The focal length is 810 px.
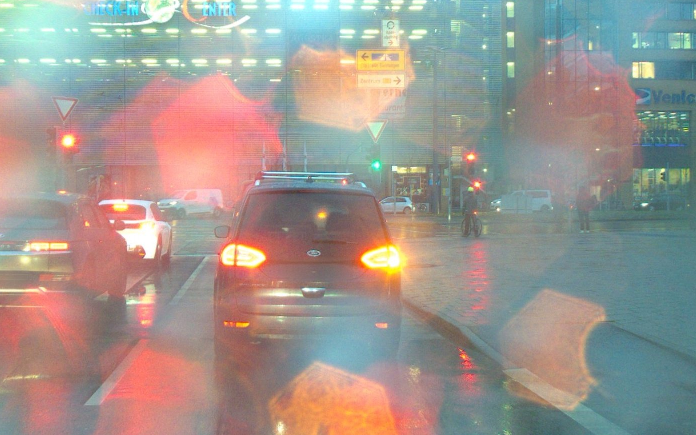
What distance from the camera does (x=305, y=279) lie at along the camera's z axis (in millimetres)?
7115

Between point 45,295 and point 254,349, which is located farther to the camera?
point 45,295

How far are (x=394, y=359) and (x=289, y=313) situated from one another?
3.66 feet

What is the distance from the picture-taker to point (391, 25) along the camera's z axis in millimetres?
26724

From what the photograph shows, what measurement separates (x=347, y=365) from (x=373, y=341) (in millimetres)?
307

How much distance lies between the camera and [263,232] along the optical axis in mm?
7220

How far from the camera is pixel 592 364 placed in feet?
26.1

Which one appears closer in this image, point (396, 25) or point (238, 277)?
point (238, 277)

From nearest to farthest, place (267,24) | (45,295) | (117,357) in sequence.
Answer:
(117,357)
(45,295)
(267,24)

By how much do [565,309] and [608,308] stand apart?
54 centimetres

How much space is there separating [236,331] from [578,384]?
9.83 feet

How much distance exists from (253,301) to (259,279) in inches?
7.3

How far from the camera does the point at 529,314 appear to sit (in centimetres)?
1049

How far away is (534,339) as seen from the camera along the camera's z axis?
8.98 m

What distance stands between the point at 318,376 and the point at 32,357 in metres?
3.99

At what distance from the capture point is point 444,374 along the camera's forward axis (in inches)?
282

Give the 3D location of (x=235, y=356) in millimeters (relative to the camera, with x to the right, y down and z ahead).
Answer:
(-999, 1169, 7141)

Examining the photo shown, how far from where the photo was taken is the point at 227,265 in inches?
281

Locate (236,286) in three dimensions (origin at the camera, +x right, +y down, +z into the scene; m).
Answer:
(-0.98, 0.58, 7.06)

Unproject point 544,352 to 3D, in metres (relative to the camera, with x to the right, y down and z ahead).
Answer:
(2.01, 1.32, 8.39)

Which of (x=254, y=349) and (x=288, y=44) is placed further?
(x=288, y=44)

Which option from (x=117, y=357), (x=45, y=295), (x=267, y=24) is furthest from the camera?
(x=267, y=24)

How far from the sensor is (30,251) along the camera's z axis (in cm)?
928
